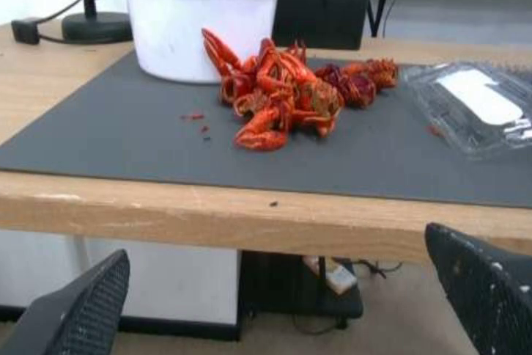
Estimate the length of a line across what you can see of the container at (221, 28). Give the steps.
True size ~ 18.2 cm
Opposite edges: (132, 28), (272, 28)
Apparent size = 272 - 132 = 140 px
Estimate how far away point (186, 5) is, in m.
0.408
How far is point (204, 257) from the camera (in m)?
1.104
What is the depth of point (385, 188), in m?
0.270
